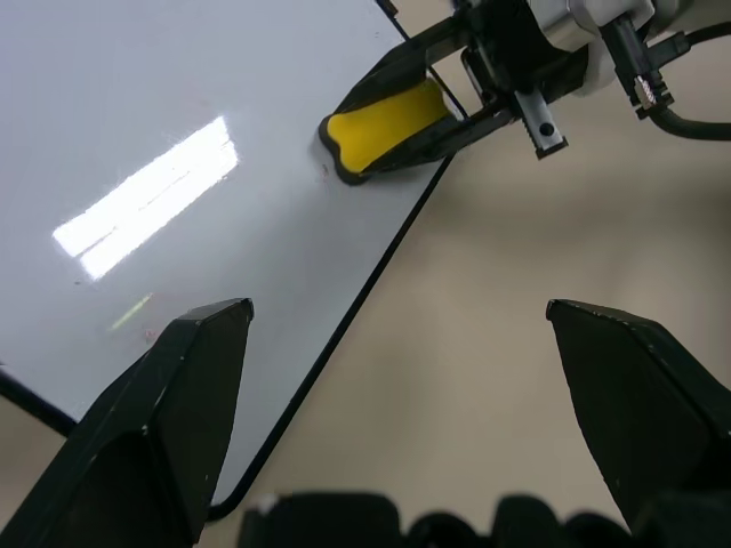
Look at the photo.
Question: Please tell me whether the surface at (x=426, y=50) or the surface at (x=667, y=412) is farther from the camera.
Answer: The surface at (x=426, y=50).

Question: What is the depth value of the surface at (x=727, y=400)? Round it. Spell it out.
Answer: Six centimetres.

Question: Guess how far the surface at (x=174, y=515) is from the lens. Round it. Spell it out.
Answer: Six centimetres.

Question: Between the surface at (x=600, y=34) and the surface at (x=193, y=494), which is nearer the lens?
Answer: The surface at (x=193, y=494).

